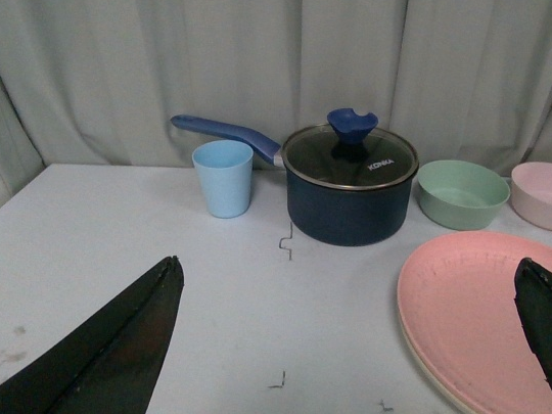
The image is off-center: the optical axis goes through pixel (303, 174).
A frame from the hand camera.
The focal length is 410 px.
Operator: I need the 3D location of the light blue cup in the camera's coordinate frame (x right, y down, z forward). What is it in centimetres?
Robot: (-9.8, 2.1, 51.5)
